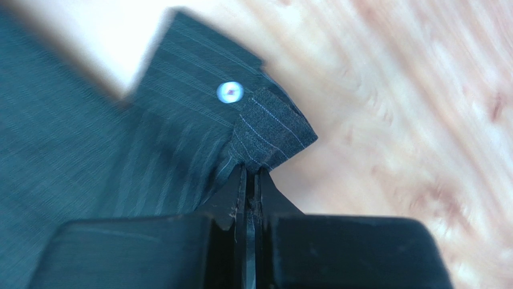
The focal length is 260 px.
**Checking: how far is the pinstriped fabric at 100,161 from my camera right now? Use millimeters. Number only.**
156

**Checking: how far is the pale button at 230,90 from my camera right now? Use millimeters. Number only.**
144

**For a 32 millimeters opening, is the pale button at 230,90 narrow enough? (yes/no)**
Yes.

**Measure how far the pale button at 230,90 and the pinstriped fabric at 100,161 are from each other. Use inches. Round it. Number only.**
4

